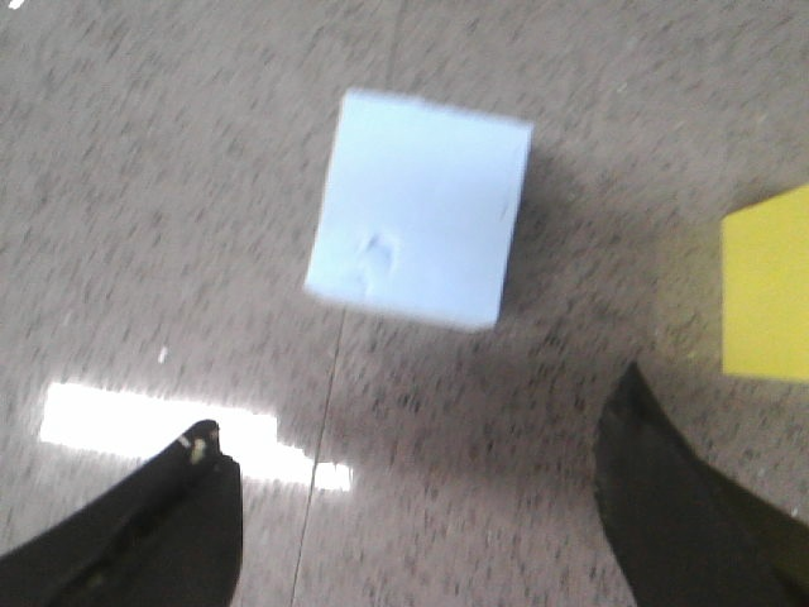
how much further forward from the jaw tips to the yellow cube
4.7 inches.

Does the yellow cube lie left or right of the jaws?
Right.

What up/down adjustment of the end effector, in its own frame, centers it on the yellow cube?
Up 0.4 inches.

